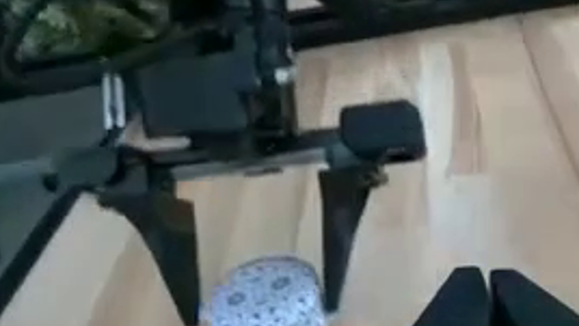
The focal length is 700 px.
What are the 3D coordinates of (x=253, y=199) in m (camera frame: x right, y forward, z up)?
(-0.023, 0.522, -0.027)

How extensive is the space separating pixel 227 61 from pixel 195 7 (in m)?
0.046

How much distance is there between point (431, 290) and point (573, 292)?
0.261 ft

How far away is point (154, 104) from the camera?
0.340 metres

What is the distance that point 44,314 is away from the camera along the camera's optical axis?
18.56 inches

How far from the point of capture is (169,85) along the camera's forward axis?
0.335m

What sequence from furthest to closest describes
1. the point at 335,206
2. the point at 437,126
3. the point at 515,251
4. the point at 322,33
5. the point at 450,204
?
1. the point at 322,33
2. the point at 437,126
3. the point at 450,204
4. the point at 515,251
5. the point at 335,206

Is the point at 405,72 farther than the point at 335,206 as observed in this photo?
Yes

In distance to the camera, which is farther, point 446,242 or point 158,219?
point 446,242

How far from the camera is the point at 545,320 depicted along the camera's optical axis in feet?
0.263

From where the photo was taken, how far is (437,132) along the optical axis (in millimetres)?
536

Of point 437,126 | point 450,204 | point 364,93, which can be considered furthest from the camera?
point 364,93

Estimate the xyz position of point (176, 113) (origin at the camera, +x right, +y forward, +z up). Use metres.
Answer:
(-0.049, 0.338, 0.022)

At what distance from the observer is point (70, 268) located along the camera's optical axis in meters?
0.510

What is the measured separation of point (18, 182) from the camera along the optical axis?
8.222ft

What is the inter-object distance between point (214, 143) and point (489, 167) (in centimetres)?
20.5

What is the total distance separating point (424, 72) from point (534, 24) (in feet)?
0.435

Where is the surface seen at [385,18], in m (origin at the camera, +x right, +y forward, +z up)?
(0.101, 0.727, 0.149)

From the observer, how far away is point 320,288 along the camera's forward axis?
377 millimetres

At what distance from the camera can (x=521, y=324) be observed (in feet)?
0.264

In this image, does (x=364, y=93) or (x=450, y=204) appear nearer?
(x=450, y=204)

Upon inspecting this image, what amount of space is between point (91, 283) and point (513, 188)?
0.923ft

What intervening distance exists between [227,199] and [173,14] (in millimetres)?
199
